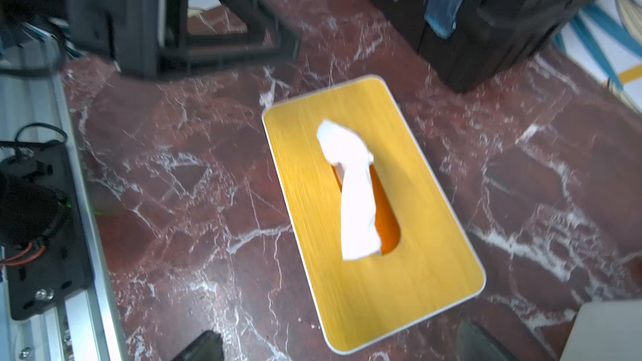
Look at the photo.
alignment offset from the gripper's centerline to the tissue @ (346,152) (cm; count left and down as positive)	[-0.3, -3.7]
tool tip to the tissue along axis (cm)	9.6
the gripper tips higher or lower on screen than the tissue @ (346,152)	lower
